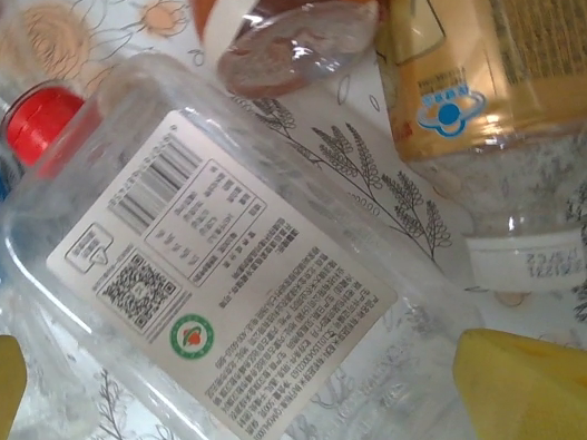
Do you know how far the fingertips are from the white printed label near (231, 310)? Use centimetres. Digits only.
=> 3.2
